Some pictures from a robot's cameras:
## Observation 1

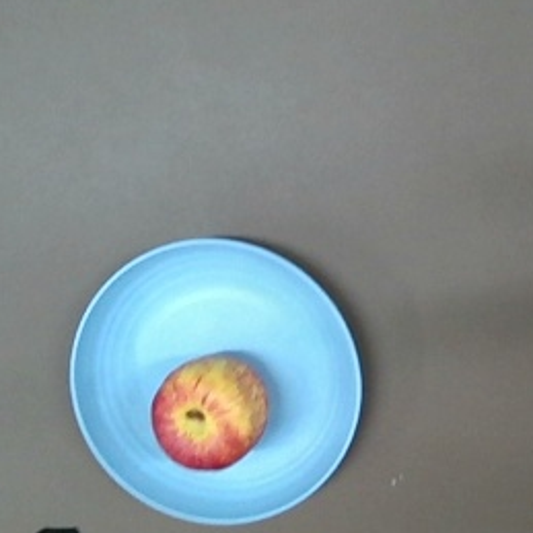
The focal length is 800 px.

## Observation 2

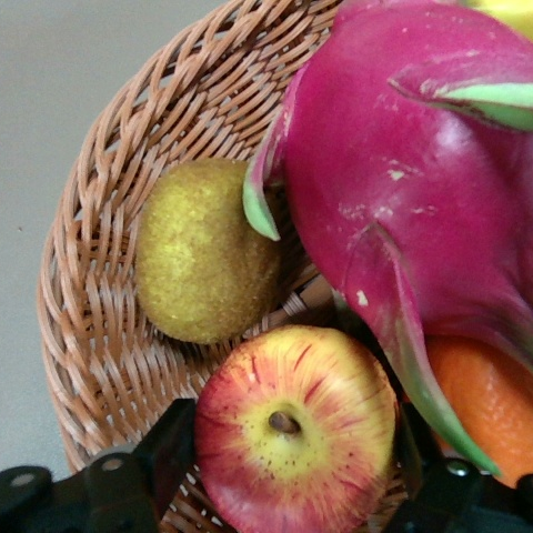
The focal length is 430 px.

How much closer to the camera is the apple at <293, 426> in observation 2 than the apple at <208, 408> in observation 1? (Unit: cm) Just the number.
36.2
